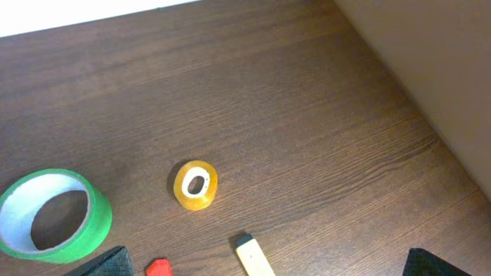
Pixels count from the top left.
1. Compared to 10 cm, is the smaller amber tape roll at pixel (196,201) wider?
no
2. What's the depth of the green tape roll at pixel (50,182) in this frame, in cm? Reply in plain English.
About 30.2 cm from the camera.
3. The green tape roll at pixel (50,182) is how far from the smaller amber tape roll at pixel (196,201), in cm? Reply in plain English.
I get 15.5 cm.
